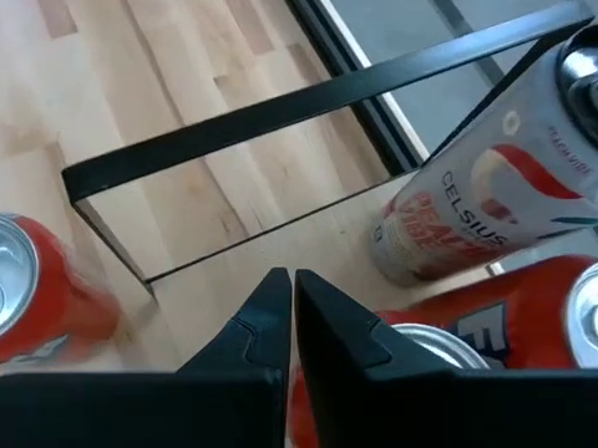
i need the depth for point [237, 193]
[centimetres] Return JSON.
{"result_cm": 30.5}
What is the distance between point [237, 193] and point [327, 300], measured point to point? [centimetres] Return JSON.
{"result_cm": 23.0}
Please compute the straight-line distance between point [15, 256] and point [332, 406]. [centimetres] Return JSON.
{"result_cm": 14.1}
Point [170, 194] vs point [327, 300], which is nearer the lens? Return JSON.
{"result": "point [327, 300]"}
